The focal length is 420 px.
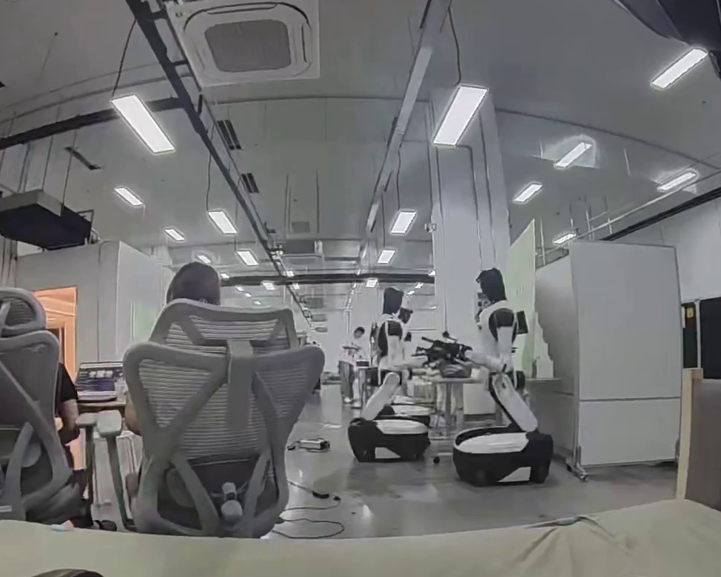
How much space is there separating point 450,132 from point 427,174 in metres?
2.372

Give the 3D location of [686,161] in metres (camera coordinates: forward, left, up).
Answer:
(6.643, -6.362, 2.896)

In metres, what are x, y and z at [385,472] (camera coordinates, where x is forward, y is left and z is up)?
(3.057, -0.200, -1.422)

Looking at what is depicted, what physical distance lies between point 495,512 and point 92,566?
2.064 meters

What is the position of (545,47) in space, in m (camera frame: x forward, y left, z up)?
(4.773, -2.378, 3.307)

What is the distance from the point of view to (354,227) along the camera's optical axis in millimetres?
8678

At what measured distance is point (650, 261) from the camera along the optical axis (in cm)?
280.8

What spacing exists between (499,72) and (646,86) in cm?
231.4

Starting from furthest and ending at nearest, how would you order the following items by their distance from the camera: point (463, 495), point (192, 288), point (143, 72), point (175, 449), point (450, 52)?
point (450, 52), point (143, 72), point (463, 495), point (192, 288), point (175, 449)

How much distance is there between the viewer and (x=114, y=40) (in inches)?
140.03

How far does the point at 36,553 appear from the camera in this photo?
61.1cm

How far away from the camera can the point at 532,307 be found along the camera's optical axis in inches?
135.39

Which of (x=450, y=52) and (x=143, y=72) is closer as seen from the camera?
(x=143, y=72)

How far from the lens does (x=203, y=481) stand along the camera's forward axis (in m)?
0.951

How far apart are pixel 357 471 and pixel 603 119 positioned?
6.803m

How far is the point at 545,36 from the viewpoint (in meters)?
4.566

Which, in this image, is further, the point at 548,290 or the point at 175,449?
the point at 548,290

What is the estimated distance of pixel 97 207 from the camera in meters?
6.582

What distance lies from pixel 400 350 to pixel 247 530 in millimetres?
2690

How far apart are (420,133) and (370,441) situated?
5016 millimetres

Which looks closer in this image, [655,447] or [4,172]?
[655,447]

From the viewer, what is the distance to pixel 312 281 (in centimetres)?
762.9

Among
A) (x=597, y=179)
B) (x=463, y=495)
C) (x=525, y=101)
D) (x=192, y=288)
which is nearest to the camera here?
(x=192, y=288)
